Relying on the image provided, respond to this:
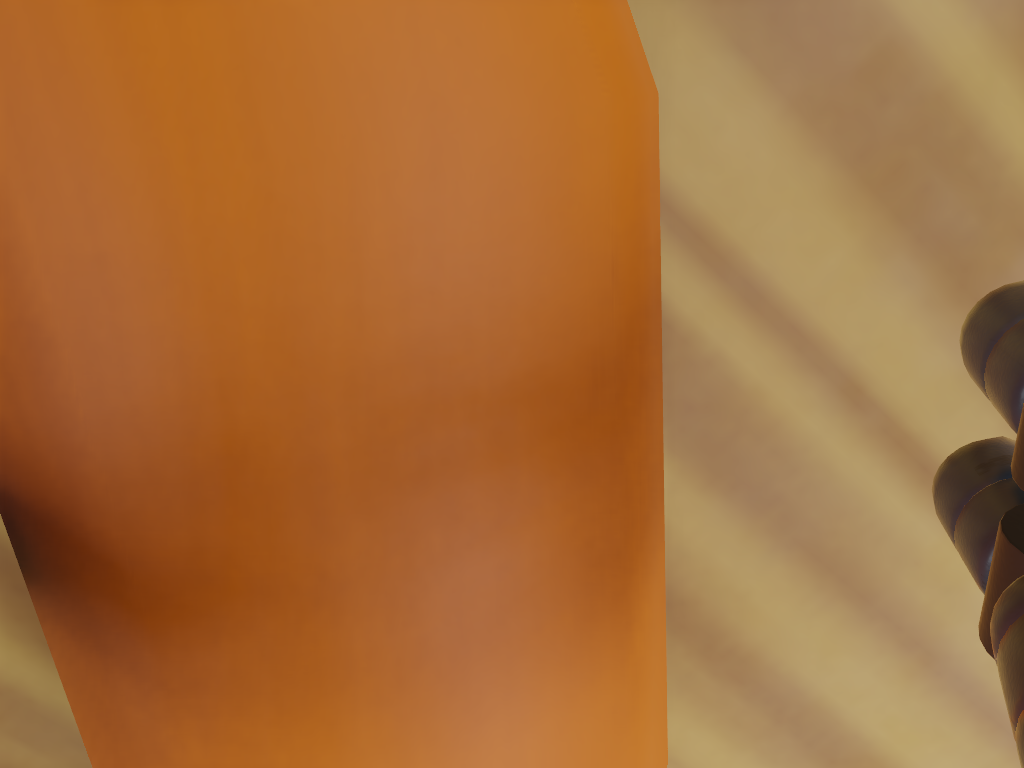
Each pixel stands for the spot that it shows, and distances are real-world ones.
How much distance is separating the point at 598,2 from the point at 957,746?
244 mm

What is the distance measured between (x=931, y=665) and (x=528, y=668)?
0.18m

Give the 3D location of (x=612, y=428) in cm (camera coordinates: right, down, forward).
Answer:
(1.1, 0.5, 10.7)

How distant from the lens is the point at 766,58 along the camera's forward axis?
0.605ft

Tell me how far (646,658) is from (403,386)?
69mm

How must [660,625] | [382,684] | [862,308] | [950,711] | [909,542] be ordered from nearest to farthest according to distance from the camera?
[382,684]
[660,625]
[862,308]
[909,542]
[950,711]

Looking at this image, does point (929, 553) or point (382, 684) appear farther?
point (929, 553)

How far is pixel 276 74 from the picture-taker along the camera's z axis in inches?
3.08

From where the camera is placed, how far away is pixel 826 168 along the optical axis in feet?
0.64

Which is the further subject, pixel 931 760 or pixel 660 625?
pixel 931 760

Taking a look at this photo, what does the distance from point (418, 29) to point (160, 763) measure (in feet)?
0.29

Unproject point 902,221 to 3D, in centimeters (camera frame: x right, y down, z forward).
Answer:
(8.2, -3.4, 20.0)

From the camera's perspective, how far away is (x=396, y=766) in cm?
10.7

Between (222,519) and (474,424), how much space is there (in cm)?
2.6

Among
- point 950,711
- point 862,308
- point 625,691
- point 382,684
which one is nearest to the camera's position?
point 382,684

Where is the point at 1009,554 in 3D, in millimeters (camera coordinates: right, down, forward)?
(57, 20, 109)

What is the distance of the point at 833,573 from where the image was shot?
237 mm

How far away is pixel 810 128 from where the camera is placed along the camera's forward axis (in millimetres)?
191

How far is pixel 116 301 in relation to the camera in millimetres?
83

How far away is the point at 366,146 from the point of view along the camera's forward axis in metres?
0.08

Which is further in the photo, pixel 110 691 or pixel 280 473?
pixel 110 691

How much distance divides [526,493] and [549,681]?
0.03 metres

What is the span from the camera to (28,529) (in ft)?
0.35
